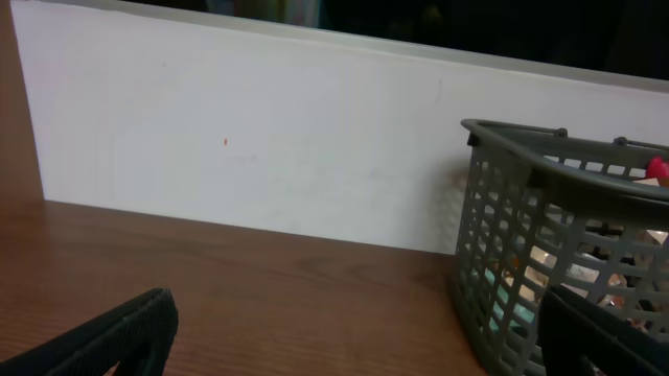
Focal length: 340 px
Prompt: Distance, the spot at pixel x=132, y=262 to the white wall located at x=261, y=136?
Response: They're about 293 millimetres apart.

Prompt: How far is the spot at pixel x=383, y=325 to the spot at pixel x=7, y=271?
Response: Estimated: 530 millimetres.

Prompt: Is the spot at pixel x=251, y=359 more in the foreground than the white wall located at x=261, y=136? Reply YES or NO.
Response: YES

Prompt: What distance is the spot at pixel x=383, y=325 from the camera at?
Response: The spot at pixel x=383, y=325 sits about 469 millimetres away.

